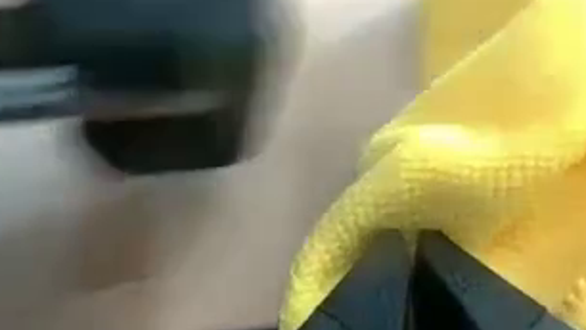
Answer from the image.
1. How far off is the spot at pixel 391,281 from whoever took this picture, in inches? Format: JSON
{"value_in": 3}
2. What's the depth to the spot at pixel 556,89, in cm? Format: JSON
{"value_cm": 11}
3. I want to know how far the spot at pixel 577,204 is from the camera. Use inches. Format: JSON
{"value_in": 4}
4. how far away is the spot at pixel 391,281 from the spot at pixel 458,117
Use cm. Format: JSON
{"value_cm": 4}
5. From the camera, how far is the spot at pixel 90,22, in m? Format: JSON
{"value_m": 0.12}
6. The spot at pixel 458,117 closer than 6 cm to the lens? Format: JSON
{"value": false}
